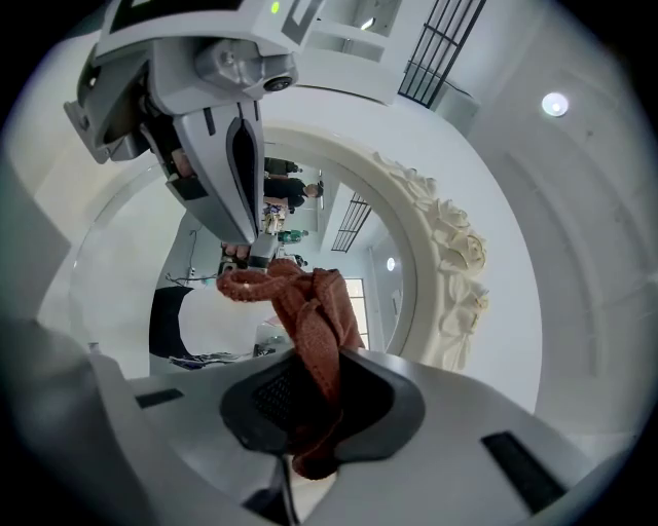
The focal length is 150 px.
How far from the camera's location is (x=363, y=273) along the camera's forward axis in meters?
7.14

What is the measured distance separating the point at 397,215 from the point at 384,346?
674.4 cm

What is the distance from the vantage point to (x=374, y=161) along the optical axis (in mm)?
204

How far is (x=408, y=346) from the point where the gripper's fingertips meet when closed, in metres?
0.08

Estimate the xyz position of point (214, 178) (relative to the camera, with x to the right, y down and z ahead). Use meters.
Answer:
(-0.059, -0.045, 0.063)

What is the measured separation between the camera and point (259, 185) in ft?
0.37

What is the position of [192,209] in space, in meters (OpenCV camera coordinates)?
(-0.082, -0.034, 0.073)

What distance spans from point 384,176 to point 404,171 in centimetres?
3.3

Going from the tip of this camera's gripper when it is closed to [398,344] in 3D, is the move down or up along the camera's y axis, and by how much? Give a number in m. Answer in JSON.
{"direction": "down", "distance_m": 0.025}

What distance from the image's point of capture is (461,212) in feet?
0.50

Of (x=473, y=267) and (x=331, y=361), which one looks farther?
(x=473, y=267)

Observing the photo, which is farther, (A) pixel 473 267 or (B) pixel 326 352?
(A) pixel 473 267

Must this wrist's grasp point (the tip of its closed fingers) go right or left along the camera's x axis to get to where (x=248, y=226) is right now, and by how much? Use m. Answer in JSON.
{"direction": "left", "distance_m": 0.053}

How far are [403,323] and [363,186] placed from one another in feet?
0.69

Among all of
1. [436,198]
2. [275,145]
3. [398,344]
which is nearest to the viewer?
[398,344]

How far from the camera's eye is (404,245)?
0.644ft

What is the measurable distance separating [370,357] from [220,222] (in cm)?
12.6

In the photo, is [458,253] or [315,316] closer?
[315,316]

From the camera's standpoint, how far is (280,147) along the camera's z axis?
0.24m

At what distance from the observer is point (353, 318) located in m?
0.12

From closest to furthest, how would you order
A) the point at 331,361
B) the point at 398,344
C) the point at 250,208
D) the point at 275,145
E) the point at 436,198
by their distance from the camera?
the point at 331,361, the point at 250,208, the point at 398,344, the point at 436,198, the point at 275,145

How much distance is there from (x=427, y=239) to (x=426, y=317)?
0.09 meters

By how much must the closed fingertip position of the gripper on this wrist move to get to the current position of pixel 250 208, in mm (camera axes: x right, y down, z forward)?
(-54, -98, 3)

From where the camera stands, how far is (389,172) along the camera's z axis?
0.20 metres

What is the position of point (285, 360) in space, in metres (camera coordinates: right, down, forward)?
(-0.025, 0.054, 0.079)

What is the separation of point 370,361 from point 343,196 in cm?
484.2

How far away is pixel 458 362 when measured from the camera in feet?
0.32
